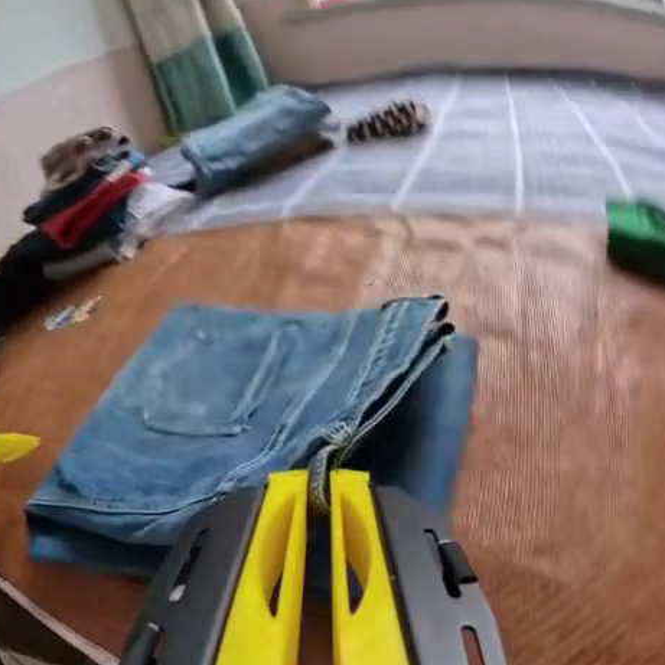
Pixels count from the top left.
Query: What's nearer the camera in this picture, the surface at column 633, row 584 or the surface at column 504, row 368?
Result: surface at column 633, row 584
Query: closest to cam between the surface at column 606, row 358 and the surface at column 659, row 517?
Result: surface at column 659, row 517
Query: Can you tell me whether the surface at column 407, row 199 or the surface at column 160, row 215 is closer to the camera?
Result: surface at column 407, row 199
Query: How far away from the viewer does the surface at column 113, row 599 sit? Use cm. Number only.
Result: 30.8
Query: The surface at column 407, row 199 to the surface at column 113, row 599, how far? Use cm. Number only.
Result: 80.9
Query: How far is the surface at column 606, row 358 located from the surface at column 160, row 215? Use cm. Number only.
Result: 101.6
